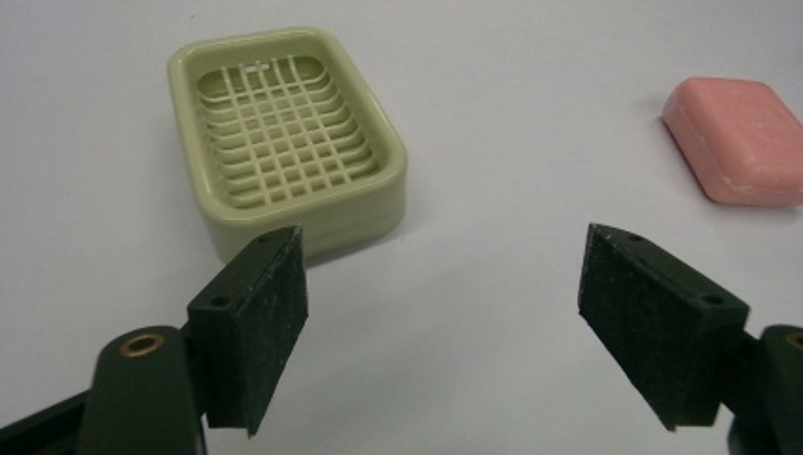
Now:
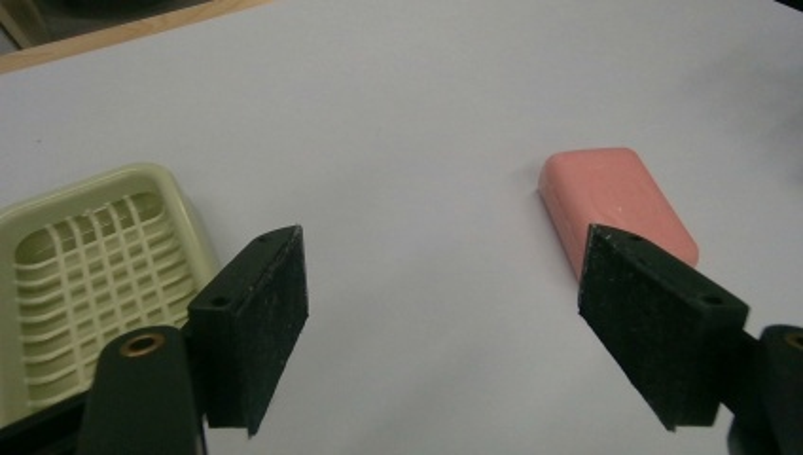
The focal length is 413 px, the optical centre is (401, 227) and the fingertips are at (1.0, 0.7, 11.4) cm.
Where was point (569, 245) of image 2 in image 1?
[701, 163]
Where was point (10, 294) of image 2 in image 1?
[201, 113]
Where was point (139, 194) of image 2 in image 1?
[302, 58]
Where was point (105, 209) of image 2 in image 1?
[270, 64]
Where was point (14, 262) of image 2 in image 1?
[197, 90]
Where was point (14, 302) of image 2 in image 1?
[203, 121]
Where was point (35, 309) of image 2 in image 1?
[217, 132]
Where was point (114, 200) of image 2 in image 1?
[280, 57]
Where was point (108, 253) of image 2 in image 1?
[276, 101]
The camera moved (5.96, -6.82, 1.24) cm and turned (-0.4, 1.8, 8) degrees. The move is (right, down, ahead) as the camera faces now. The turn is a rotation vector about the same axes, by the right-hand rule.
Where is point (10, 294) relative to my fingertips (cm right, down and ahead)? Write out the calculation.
Match in image 1: (201, 113)
Lens distortion: small
Corrected for the turn = (201, 113) rotated by (0.4, -1.8, -8) degrees = (170, 138)
Parallax in x = 170 - 10 = 160 px
Pixels from centre = 170 - 401 = -231 px
Depth = (focal length * move right - pixels from centre * move ahead) / parallax = (413 * 5.96 - (-231) * 1.24) / 160 = (2461.48 - (-286.44)) / 160 = 2747.92 / 160 = 17.2 cm
Right of the camera: about -16.5 cm
Down from the camera: about 2.8 cm
From the fingertips = (right, down, depth) - fingertips = (-16.5, 2.8, 17.2) - (1.0, 0.7, 11.4) = (-17.5, 2.1, 5.8) cm
If I closed now, would that point be between the fingertips? no
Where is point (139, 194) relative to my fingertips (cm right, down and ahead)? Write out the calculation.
Match in image 1: (302, 58)
Lens distortion: small
Corrected for the turn = (302, 58) rotated by (0.4, -1.8, -8) degrees = (265, 70)
Parallax in x = 265 - 139 = 126 px
Pixels from centre = 265 - 401 = -136 px
Depth = (focal length * move right - pixels from centre * move ahead) / parallax = (413 * 5.96 - (-136) * 1.24) / 126 = (2461.48 - (-168.64)) / 126 = 2630.12 / 126 = 20.9 cm
Right of the camera = (x - centre x) * depth / focal length = (139 - 401) * 20.9 / 413 = -13.3 cm
Down from the camera = (y - centre y) * depth / focal length = (194 - 227) * 20.9 / 413 = -1.7 cm
From the fingertips = (right, down, depth) - fingertips = (-13.3, -1.7, 20.9) - (1.0, 0.7, 11.4) = (-14.3, -2.4, 9.5) cm
If I closed now, would that point be between the fingertips? no
